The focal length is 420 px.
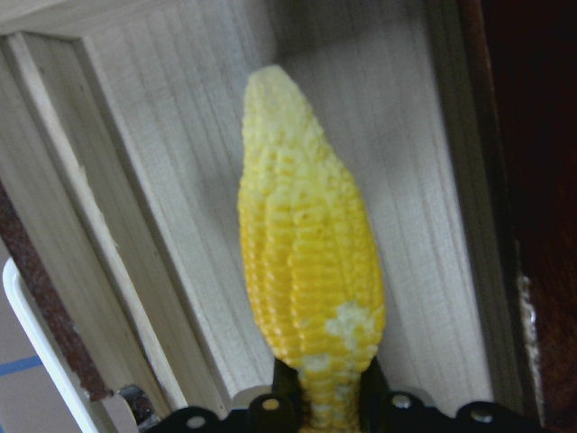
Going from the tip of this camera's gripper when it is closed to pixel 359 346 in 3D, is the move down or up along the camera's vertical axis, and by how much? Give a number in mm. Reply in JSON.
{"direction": "up", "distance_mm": 19}

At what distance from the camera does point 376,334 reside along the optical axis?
128 millimetres

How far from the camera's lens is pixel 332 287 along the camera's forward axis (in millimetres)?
123

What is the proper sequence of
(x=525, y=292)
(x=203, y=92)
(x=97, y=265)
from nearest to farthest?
(x=525, y=292), (x=97, y=265), (x=203, y=92)

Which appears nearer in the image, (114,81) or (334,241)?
(334,241)

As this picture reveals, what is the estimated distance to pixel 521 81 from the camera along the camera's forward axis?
4.47 inches

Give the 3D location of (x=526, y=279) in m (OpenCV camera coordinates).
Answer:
(0.075, 0.020, 0.134)

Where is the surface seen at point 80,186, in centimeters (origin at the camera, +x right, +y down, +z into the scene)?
(-8.1, -1.2, 16.1)

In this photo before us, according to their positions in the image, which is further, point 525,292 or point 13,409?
point 13,409

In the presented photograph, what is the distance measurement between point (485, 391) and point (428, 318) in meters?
0.06

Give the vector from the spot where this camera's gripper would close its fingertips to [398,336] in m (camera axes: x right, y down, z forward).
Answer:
(0.046, 0.007, 0.065)

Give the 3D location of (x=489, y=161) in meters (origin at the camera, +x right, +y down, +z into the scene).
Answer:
(0.063, -0.018, 0.133)

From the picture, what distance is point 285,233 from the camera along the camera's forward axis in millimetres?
122

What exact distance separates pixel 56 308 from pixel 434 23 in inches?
6.96

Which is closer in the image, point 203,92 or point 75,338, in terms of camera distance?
point 75,338

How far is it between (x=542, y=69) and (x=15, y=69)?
0.17m

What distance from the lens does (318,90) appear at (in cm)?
18.8

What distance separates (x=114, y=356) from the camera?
0.526 ft

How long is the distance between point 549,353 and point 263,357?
0.441 feet

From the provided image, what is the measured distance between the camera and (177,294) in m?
0.21

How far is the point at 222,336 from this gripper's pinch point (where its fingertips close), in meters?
0.08

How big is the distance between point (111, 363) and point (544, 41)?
6.91 inches

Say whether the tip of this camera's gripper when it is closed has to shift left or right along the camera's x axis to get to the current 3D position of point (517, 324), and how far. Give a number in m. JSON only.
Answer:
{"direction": "right", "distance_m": 0.068}

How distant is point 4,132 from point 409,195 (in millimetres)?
167

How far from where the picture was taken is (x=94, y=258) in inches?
6.44

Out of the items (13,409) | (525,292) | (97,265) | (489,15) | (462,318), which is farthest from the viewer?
(13,409)

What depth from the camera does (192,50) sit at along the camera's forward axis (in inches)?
7.16
